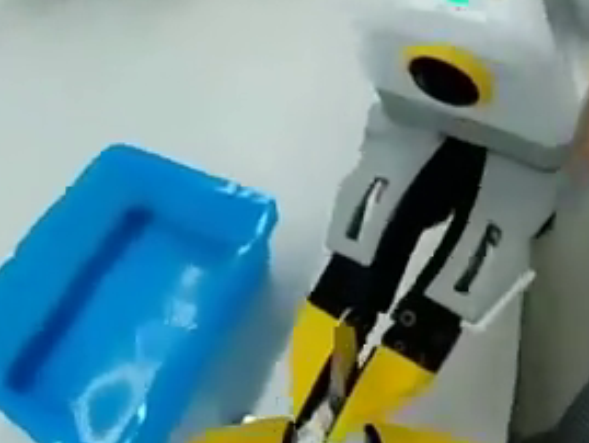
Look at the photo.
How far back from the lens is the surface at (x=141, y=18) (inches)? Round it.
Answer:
19 in.
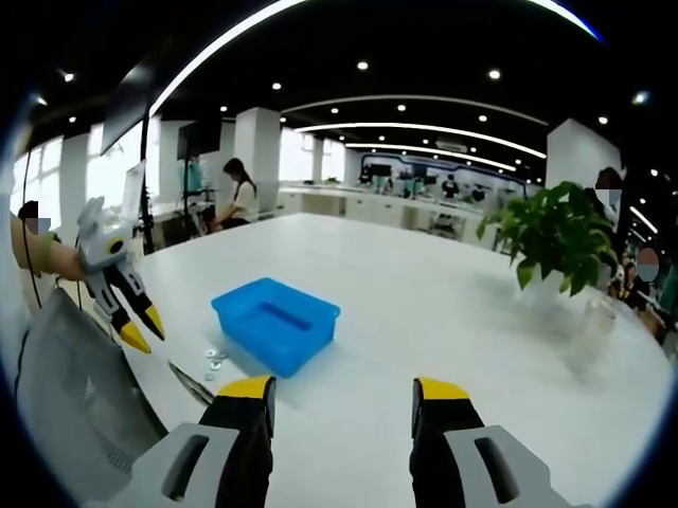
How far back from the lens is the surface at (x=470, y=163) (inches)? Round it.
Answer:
168 in.
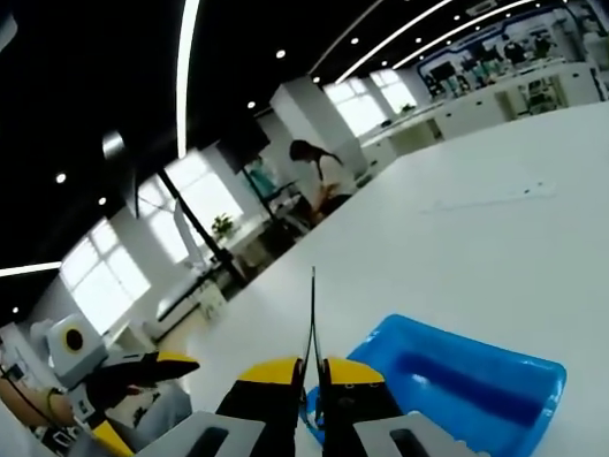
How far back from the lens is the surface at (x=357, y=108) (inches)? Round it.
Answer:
196 in.
